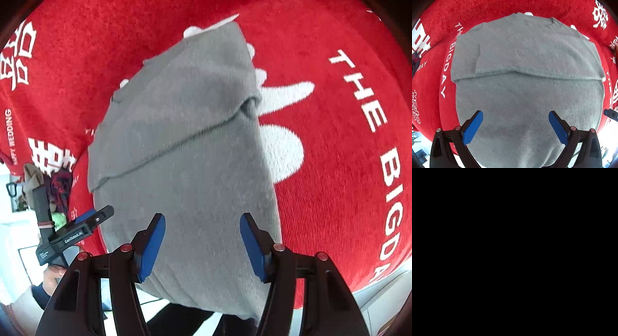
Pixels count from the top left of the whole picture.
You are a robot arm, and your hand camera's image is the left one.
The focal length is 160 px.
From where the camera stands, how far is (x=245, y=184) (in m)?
0.14

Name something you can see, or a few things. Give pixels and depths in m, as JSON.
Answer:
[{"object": "red plush cloth", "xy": [321, 145], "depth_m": 0.110}]

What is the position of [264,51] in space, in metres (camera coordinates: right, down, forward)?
(0.075, -0.148, 0.136)

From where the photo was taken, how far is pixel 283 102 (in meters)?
0.13

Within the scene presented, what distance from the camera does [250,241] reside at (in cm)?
9.1

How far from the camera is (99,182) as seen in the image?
30.8 cm

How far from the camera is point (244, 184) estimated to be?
5.74 inches

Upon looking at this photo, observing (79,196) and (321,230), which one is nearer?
(321,230)

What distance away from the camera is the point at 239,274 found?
149 millimetres

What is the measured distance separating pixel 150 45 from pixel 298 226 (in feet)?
1.25

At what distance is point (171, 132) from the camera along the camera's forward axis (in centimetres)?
19.1

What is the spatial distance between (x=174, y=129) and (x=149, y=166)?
2.68 inches

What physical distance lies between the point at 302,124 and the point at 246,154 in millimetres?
62

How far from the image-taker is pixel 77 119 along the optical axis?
0.35m

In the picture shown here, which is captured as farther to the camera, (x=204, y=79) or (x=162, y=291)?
(x=162, y=291)

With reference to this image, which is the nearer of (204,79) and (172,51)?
(204,79)

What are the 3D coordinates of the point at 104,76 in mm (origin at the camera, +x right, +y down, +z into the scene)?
(-226, -228, 260)

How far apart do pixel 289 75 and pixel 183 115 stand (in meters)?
0.13
